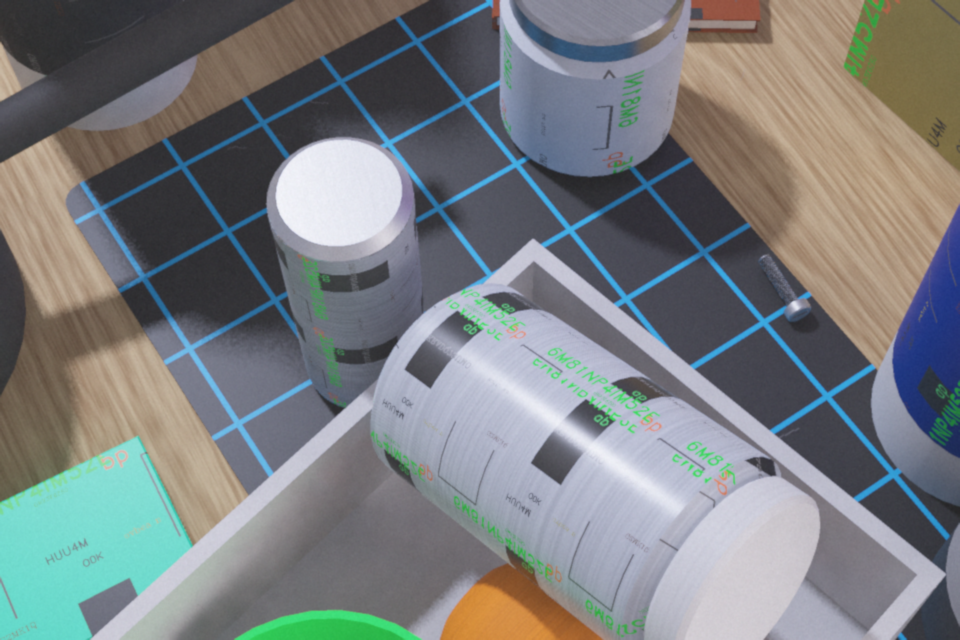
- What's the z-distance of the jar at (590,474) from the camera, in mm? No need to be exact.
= 493
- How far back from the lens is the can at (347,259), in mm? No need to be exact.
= 546
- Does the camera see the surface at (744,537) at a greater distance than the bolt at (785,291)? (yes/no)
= no
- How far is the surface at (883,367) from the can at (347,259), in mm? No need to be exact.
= 240
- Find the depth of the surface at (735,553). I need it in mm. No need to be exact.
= 470
